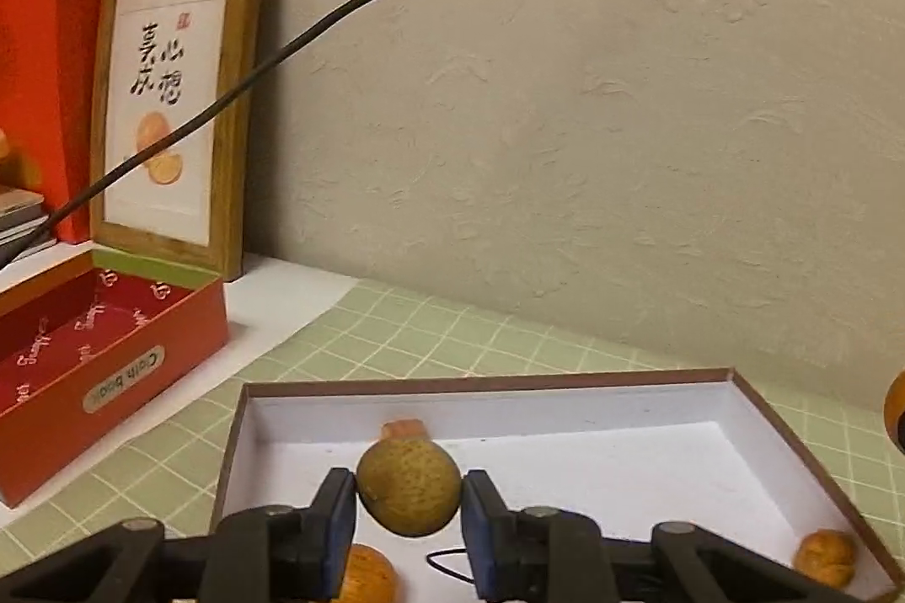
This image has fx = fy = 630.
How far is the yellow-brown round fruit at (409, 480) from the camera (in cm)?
15.6
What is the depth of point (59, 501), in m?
0.328
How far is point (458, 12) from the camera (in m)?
0.490
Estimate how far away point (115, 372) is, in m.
0.387
